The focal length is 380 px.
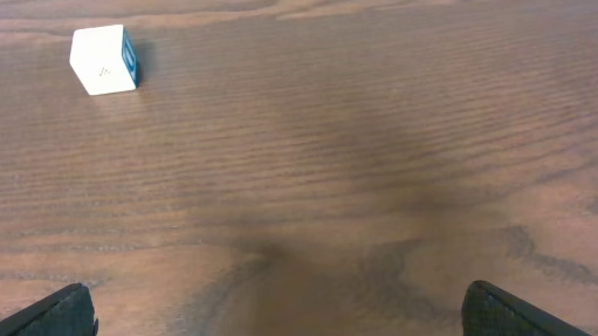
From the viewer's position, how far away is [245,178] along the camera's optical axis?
0.214 metres

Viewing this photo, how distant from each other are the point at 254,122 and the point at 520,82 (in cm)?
17.7

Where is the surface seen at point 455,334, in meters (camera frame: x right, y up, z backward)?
(0.072, -0.076, -0.177)

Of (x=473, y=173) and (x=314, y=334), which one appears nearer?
(x=314, y=334)

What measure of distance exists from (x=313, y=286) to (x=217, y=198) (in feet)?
0.228

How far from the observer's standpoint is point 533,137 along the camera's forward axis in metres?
0.237

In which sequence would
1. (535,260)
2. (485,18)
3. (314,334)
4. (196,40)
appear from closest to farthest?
(314,334) → (535,260) → (196,40) → (485,18)

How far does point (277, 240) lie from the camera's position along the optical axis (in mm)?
196

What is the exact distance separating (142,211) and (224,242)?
49 mm

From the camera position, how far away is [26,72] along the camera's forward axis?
24.8 cm

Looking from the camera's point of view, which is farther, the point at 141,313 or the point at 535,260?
the point at 535,260

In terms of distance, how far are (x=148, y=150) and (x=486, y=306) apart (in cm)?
19.3

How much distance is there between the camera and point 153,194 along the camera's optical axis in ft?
0.675

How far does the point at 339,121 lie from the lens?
0.237m

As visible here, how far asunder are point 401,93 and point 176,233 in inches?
6.48

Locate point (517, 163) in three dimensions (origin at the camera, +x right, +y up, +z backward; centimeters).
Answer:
(12.5, 0.3, -22.7)

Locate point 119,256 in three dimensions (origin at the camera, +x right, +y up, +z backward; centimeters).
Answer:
(-9.2, -4.6, -18.7)

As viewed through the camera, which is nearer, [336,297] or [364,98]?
[336,297]

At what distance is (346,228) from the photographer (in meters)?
0.201

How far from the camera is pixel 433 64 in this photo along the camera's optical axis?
0.870 feet

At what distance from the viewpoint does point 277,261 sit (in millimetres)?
190

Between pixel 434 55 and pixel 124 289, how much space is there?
24.3 cm

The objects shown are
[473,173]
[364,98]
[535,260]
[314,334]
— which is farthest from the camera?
[364,98]
